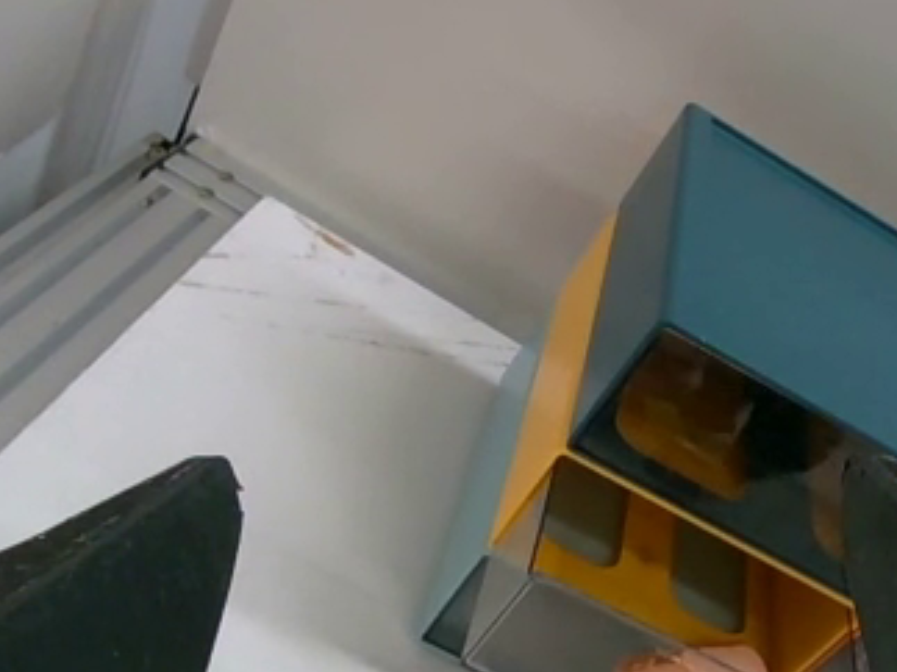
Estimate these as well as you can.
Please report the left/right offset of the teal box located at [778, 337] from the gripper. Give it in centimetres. Right 9 centimeters.
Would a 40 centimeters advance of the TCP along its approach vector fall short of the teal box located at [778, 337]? No.
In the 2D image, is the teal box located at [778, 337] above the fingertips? Yes.
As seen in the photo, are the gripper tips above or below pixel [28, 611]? Above.
